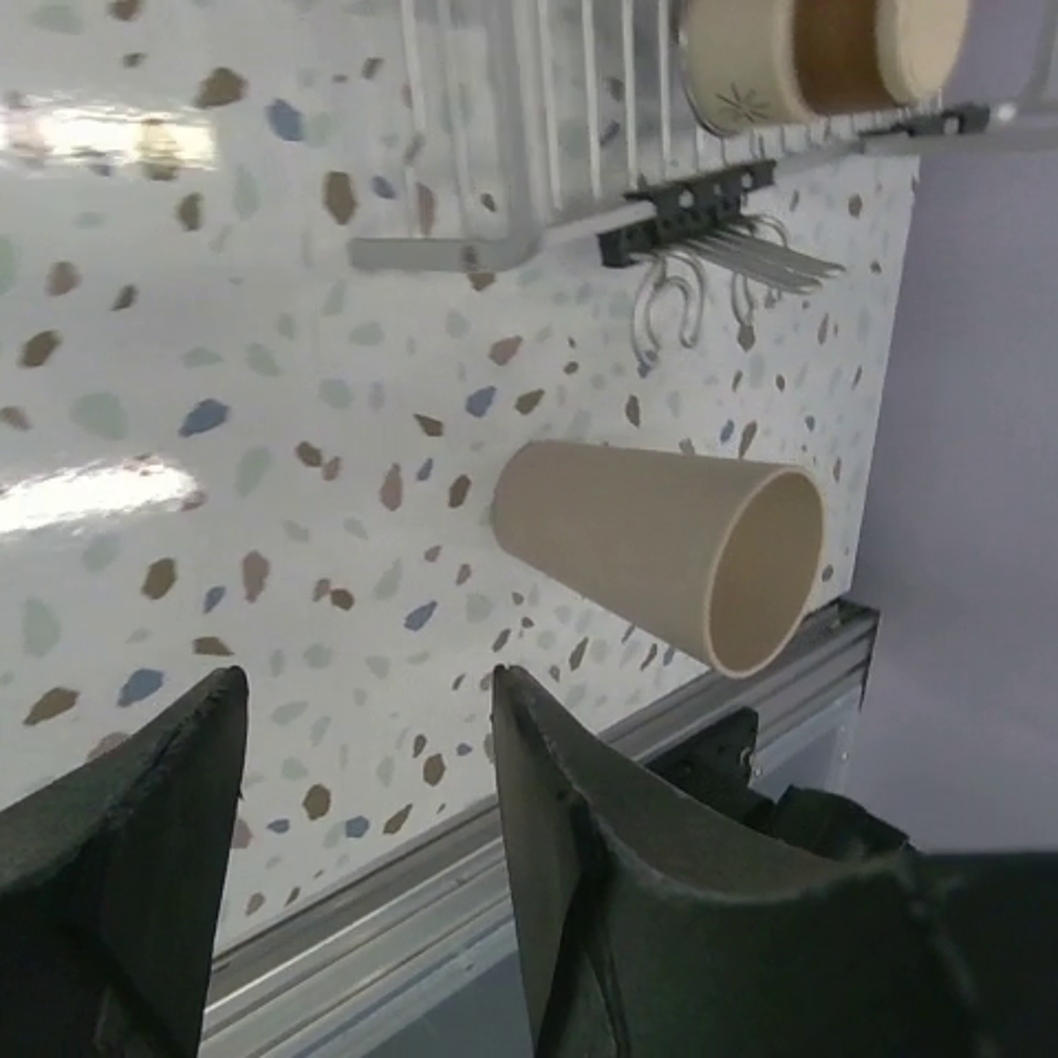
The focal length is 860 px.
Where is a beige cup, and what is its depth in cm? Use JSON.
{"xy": [693, 545], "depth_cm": 31.9}
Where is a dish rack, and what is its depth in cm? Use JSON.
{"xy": [560, 82], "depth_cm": 37.2}
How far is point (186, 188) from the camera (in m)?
0.283
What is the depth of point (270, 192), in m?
0.302
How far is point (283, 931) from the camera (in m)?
0.401
